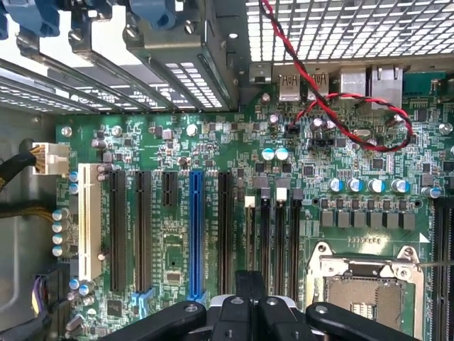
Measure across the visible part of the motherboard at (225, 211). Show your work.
Physical size ~ 27.1 cm
Endpoints: (57, 211), (436, 213)
Size in the image = sqrt((436 - 57)**2 + (213 - 211)**2) = 379 px
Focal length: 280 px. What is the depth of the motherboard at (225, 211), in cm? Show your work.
Distance from the camera = focal length * physical size / size in the image = 280 * 27.1 / 379 = 20.0 cm
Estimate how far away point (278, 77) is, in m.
0.181
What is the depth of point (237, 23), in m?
0.116
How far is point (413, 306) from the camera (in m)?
0.187
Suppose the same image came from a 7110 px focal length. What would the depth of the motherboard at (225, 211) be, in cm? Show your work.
Distance from the camera = focal length * physical size / size in the image = 7110 * 27.1 / 379 = 508.4 cm
